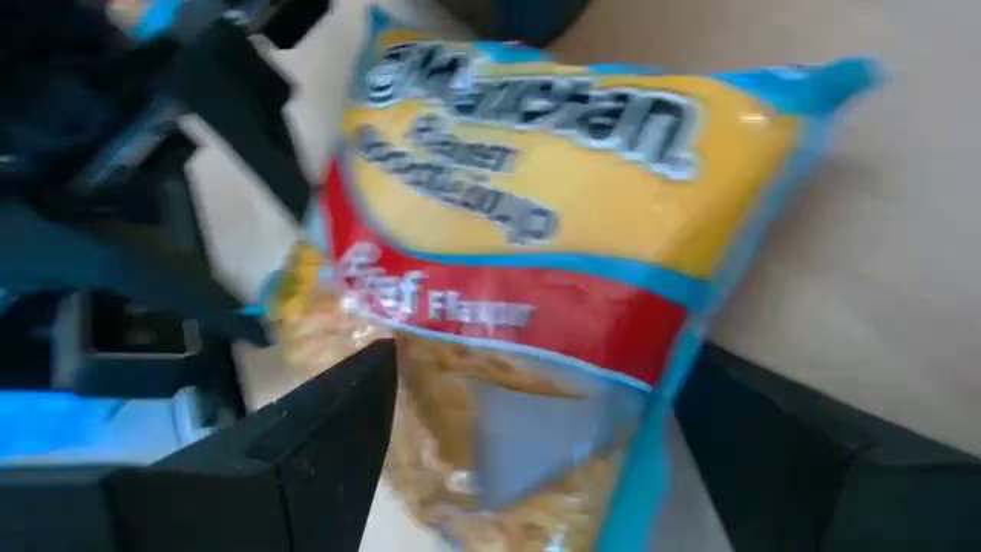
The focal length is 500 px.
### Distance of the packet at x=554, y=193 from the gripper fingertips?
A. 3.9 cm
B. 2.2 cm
A. 3.9 cm

